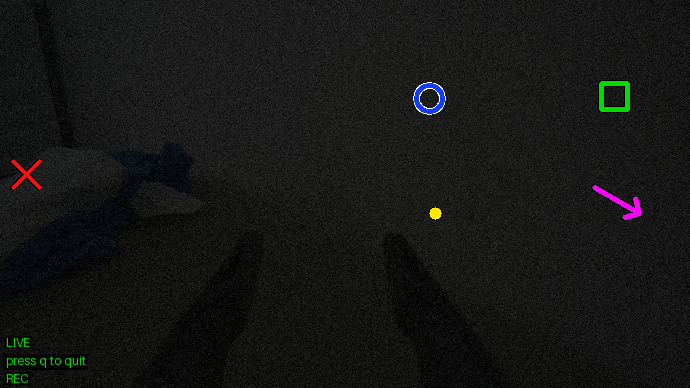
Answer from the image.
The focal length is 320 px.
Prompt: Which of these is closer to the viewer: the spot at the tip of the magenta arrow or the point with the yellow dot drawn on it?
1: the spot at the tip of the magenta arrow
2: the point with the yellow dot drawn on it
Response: 1

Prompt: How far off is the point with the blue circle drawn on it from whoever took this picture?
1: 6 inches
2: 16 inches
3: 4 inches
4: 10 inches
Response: 2

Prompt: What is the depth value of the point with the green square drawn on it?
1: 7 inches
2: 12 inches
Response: 2

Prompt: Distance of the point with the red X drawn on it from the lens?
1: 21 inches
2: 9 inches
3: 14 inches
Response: 3

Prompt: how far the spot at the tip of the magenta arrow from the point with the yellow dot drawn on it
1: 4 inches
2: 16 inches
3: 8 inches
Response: 3

